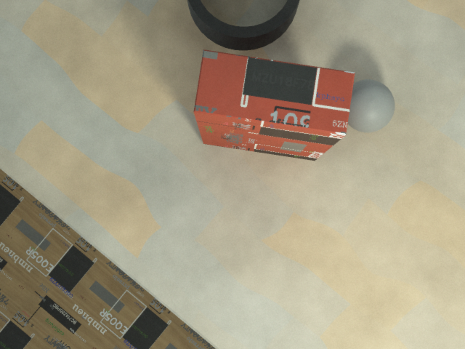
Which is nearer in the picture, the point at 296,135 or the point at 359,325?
the point at 296,135

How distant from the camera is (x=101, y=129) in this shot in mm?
709

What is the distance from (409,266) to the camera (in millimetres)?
702

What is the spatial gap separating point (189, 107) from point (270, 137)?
138mm

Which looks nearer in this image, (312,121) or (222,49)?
(312,121)

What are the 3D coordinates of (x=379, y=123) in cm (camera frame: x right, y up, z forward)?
(11.6, 4.0, 67.6)

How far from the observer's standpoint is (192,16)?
70.0 centimetres

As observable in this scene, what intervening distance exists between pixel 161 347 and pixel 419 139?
2.939 feet

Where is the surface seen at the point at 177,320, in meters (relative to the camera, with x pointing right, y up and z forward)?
(-0.096, -0.255, 1.497)

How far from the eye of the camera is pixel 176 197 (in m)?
0.705

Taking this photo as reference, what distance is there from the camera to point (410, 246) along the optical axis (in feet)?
2.306

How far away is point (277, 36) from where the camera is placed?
703 millimetres

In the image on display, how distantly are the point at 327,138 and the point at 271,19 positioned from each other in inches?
6.19

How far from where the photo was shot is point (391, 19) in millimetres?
715

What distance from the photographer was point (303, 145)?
60.9 centimetres

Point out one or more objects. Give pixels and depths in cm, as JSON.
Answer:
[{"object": "box", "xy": [271, 105], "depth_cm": 51.7}]

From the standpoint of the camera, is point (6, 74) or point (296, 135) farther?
point (6, 74)

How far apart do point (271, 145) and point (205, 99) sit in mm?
134
